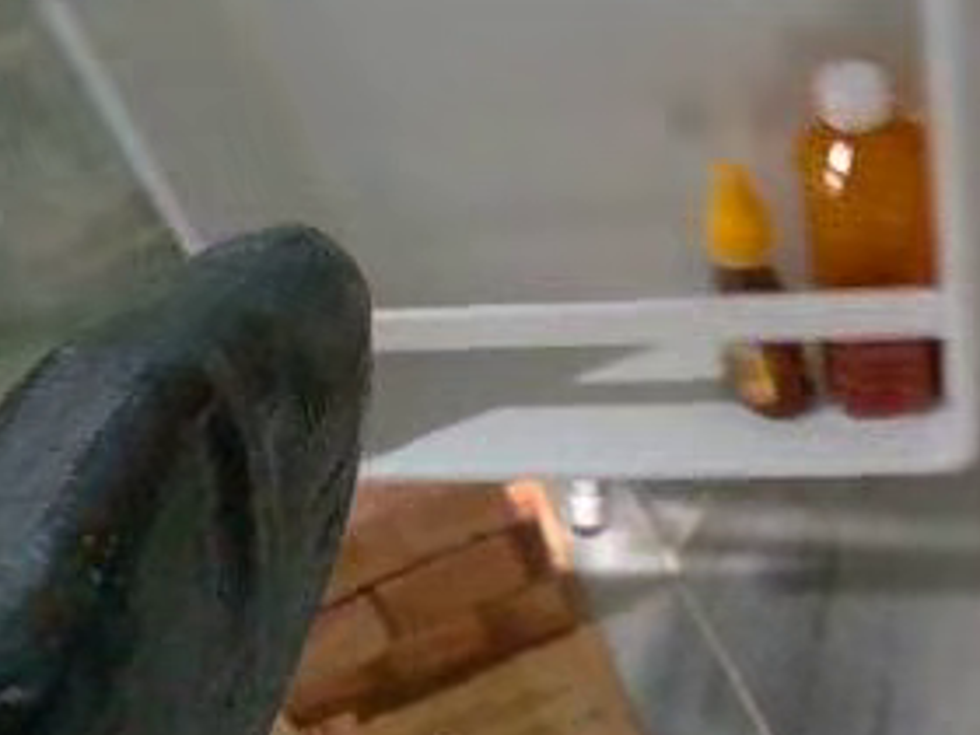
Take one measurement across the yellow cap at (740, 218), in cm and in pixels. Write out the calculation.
True size: about 4.8 cm
Edge pixels: (740, 166), (740, 267)
Size in the image = 267 - 166 = 101 px
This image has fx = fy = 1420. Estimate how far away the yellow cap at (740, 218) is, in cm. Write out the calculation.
Distance from the camera = focal length * true size / size in the image = 1420 * 4.8 / 101 = 67.5 cm
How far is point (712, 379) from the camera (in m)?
0.728
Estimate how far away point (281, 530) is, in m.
0.085
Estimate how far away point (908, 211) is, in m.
0.617
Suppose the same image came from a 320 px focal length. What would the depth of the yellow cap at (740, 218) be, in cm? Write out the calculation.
Distance from the camera = focal length * true size / size in the image = 320 * 4.8 / 101 = 15.2 cm
